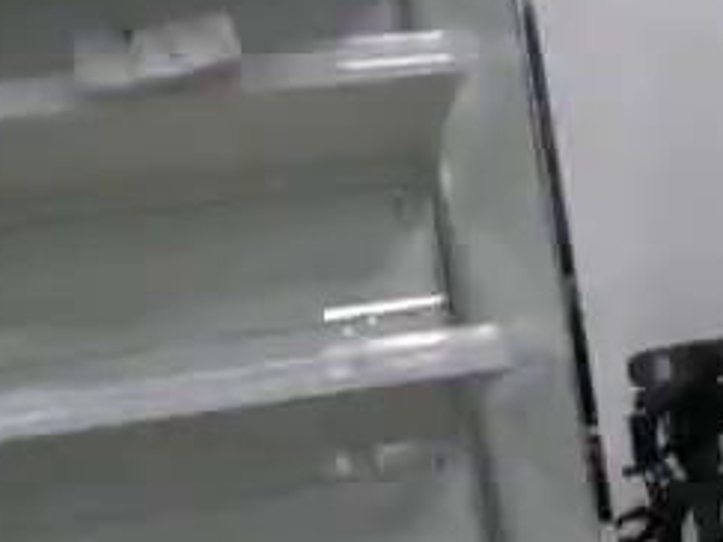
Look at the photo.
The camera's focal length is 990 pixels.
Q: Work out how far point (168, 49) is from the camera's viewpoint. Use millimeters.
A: Its depth is about 1139mm.
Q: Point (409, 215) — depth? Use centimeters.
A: Roughly 147.9cm.
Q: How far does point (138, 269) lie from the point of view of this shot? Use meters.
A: The camera is 1.418m from point (138, 269).
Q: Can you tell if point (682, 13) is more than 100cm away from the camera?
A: Yes.
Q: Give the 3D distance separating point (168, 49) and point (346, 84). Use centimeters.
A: Best guess: 20.4cm.
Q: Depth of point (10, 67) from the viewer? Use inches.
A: 57.6in, roughly.
